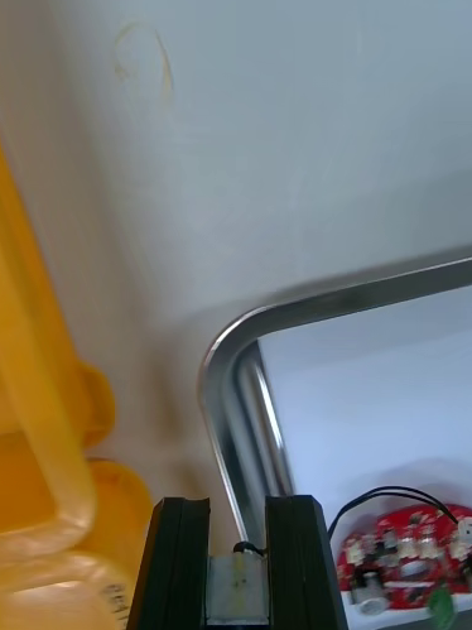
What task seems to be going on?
Handling electronic parts
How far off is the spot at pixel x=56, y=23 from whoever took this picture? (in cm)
18.8
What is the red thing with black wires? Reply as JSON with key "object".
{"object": "circuit board"}
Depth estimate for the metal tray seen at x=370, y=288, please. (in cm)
19.9
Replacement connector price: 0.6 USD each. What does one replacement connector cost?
One replacement connector costs 0.6 USD.
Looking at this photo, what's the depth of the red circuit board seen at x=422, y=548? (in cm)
26.5
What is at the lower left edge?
There are yellow-orange plastic bins at the lower left edge.
